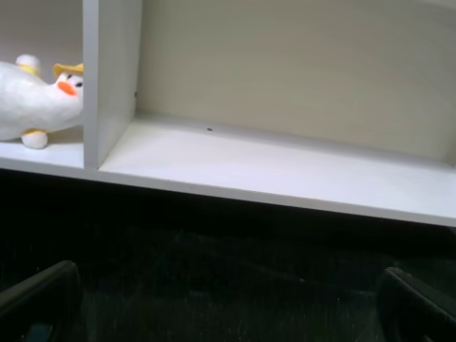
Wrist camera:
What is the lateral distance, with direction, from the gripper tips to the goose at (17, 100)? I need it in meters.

For the goose at (17, 100): 0.203 m to the left.

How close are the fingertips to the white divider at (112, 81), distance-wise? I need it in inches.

Looks like 10.5 in.

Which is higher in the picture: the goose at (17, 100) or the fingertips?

The goose at (17, 100) is higher in the picture.

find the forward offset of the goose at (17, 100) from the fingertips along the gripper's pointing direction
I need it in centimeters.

18.7 cm forward.

